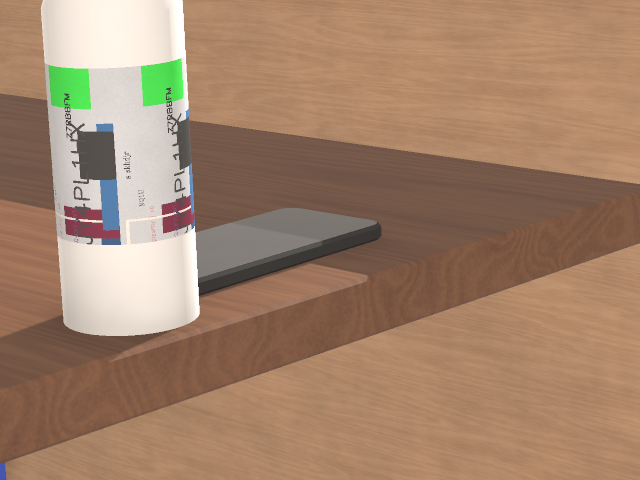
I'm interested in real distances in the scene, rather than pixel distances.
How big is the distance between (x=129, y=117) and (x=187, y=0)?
0.90 m

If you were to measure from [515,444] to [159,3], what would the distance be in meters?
0.79

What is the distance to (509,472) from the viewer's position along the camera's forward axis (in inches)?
58.95

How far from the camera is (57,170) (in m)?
0.79

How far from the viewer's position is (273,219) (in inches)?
37.78

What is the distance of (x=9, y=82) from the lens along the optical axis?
73.31 inches

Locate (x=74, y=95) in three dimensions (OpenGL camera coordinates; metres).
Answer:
(-0.102, 0.060, -0.773)

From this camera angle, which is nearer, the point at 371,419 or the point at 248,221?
the point at 248,221

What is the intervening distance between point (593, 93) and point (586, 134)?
3.2cm

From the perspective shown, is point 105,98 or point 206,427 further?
point 206,427

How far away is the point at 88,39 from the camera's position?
764 mm

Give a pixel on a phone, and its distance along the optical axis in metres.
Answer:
(274, 244), 0.907 metres

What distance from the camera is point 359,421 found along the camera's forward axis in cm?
160.7

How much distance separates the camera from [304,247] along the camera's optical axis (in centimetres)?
90.1

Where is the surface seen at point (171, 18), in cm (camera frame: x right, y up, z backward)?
(-6.2, 9.2, -77.7)

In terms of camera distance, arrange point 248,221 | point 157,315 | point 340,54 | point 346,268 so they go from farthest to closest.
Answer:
point 340,54
point 248,221
point 346,268
point 157,315

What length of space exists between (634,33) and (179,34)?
618 mm

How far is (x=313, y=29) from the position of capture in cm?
155.2
